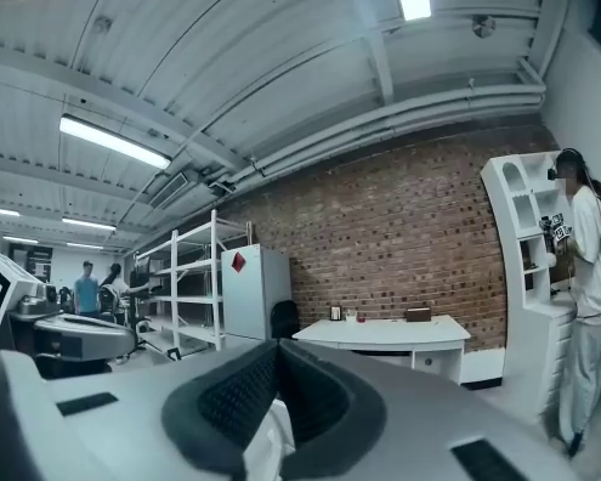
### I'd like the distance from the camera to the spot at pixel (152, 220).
3.599 meters

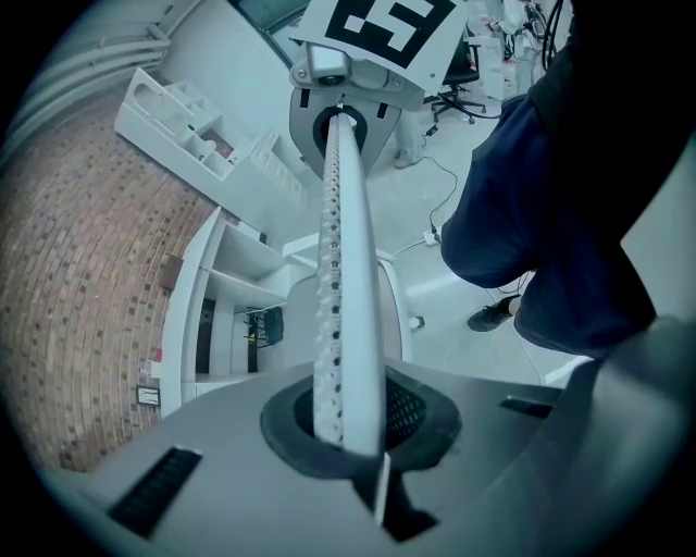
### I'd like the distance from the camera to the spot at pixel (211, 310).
0.959 meters

